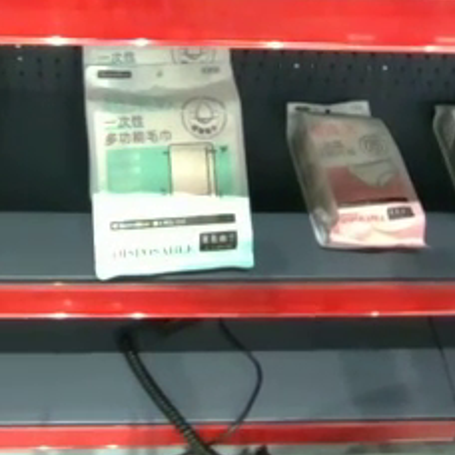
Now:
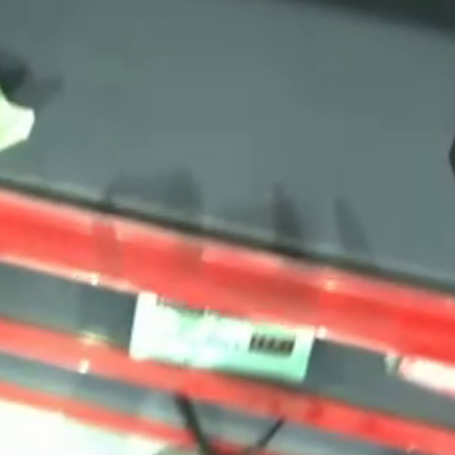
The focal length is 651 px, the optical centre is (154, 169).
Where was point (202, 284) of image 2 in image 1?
[139, 18]
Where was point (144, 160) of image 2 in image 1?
out of view
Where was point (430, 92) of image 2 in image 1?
out of view
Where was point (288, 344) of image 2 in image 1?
[232, 238]
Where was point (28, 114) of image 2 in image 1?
out of view
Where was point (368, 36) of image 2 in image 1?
out of view
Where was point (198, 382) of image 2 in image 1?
[164, 297]
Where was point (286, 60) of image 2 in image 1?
out of view
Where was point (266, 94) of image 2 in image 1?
out of view
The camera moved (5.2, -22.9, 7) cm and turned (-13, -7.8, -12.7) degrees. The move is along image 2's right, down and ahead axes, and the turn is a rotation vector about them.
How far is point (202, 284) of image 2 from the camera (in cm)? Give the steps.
Match in image 1: (139, 18)
Lens distortion: small
With the camera's turn undone = (139, 18) rotated by (13, 7.8, 12.7) degrees = (284, -140)
Parallax in y = -140 − 284 = -424 px
Pixels from centre = -140 − 169 = -309 px
Depth = (focal length × move down − pixels from centre × move ahead) ÷ parallax = (651 × (-22.9) − (-309) × 7) ÷ (-424) = (-14907.9 − (-2163)) ÷ (-424) = -12744.9 ÷ (-424) = 30.1 cm
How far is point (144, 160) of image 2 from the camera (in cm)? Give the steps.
Match in image 1: out of view, so can't triangulate
Depth by eye ≈ 30.1 cm
